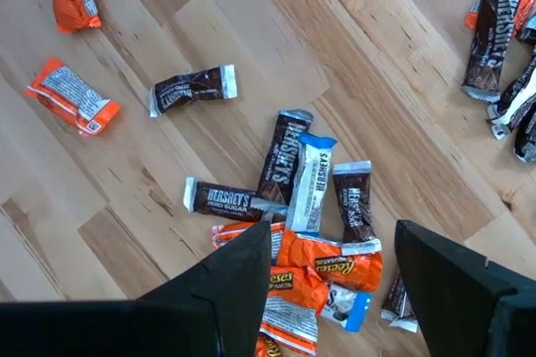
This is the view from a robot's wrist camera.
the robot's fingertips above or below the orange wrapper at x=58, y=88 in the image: below
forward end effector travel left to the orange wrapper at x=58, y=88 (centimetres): 18.9
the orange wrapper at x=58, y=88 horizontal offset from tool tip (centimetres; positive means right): -22.7
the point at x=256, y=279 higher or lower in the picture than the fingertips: lower
